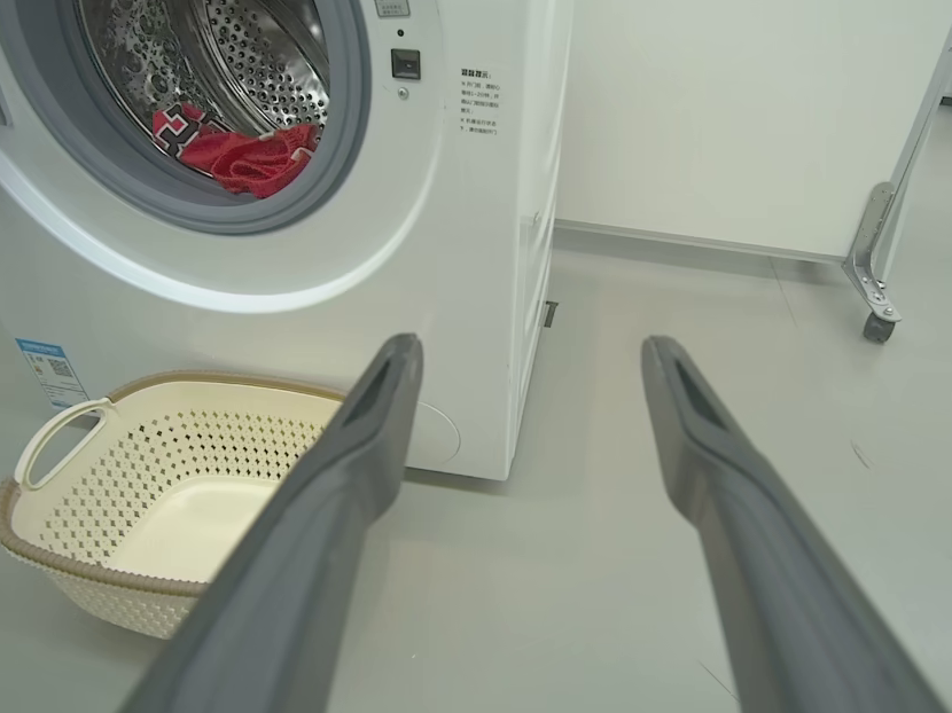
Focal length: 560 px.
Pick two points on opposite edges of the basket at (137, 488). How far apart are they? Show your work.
Physical size ~ 23.1 cm
Endpoints: (62, 589), (222, 374)
Apparent size = sqrt((222 - 62)**2 + (589 - 374)**2) = 268 px
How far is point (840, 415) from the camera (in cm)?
79.5
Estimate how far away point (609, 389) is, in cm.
82.3
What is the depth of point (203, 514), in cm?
60.3
